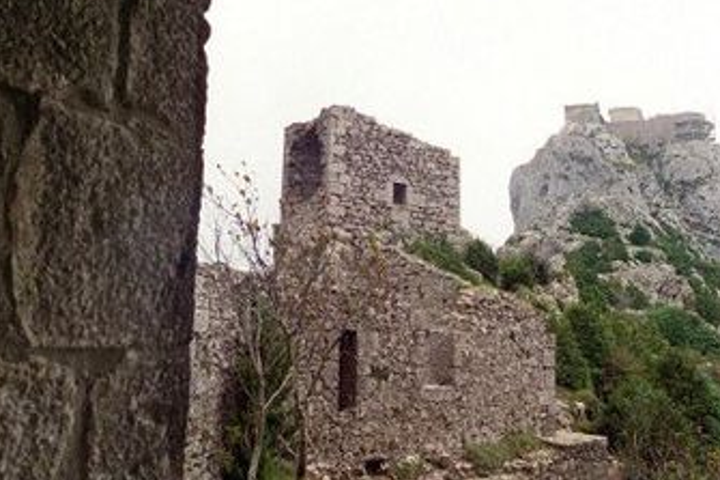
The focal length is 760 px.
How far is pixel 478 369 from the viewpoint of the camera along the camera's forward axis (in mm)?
13089

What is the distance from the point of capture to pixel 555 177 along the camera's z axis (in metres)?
46.5

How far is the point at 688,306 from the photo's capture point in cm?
2886

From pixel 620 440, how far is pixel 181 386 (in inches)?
655

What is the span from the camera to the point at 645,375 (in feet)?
59.0

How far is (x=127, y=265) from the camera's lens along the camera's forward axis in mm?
1198

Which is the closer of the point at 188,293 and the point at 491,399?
the point at 188,293

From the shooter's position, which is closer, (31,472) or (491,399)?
(31,472)

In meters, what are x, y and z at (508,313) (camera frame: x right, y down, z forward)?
(2.71, 1.34, 14.11)

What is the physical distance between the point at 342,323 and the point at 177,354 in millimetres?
9914

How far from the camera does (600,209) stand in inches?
1407

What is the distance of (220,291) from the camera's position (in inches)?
371

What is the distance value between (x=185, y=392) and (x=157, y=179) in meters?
0.37

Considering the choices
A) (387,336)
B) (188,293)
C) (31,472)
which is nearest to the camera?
(31,472)

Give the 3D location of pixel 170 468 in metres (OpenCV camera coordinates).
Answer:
(-0.32, 0.39, 1.28)

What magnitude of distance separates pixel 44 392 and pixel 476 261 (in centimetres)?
1857

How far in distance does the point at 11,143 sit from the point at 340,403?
1044cm

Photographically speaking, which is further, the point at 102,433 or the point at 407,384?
the point at 407,384

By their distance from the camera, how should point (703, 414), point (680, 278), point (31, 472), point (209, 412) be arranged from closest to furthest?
1. point (31, 472)
2. point (209, 412)
3. point (703, 414)
4. point (680, 278)

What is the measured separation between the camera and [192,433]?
8.68 metres

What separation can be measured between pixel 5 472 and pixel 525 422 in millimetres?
13831

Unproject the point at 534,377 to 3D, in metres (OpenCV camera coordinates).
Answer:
(3.25, 2.58, 14.47)

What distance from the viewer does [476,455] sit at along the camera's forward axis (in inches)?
477
